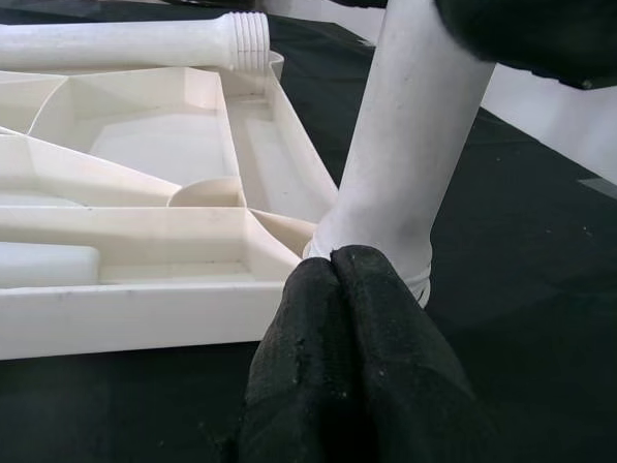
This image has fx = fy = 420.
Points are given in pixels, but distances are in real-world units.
The distance of pixel (525,283) from pixel (73,456) is about 8.9 inches.
Seen from the camera, pixel (424,131) lies at a depth of 5.0 inches.
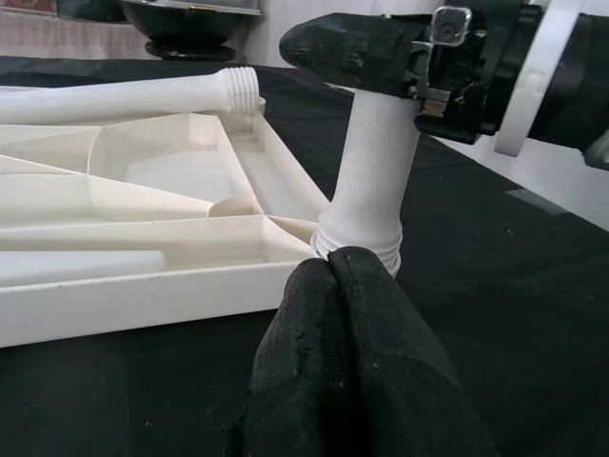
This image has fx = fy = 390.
The distance of pixel (363,111) from pixel (561,439) is about 7.0 inches.
Seen from the camera, pixel (363,111) lies at a depth of 6.8 inches.
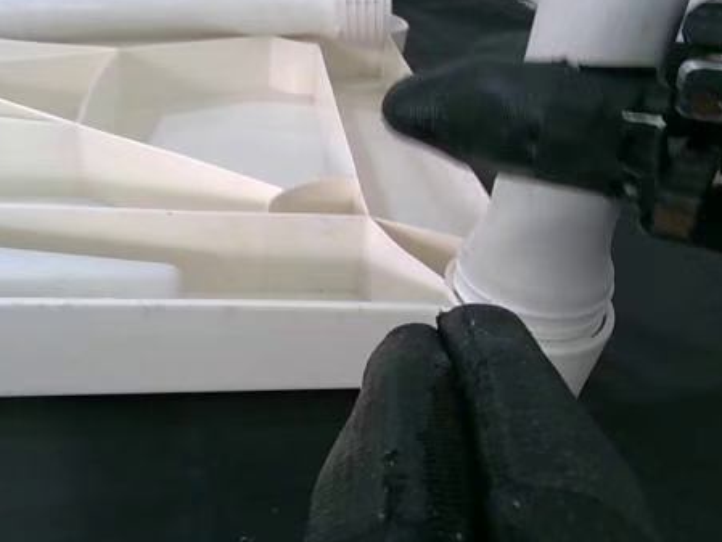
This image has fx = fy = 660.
The distance of pixel (605,129) from pixel (600,42) is about 0.8 inches.
Seen from the camera, pixel (185,459) lies at a depth of 7.6 inches.
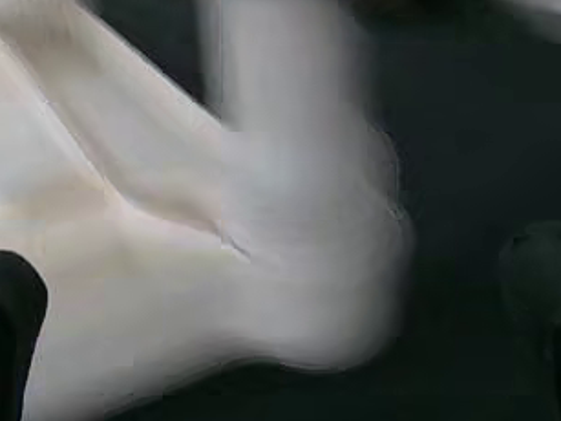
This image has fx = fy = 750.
The distance of pixel (212,277) from pixel (181,288) is about 0.4 inches.
Seen from the camera, pixel (181,288) lies at a depth of 7.8 inches.
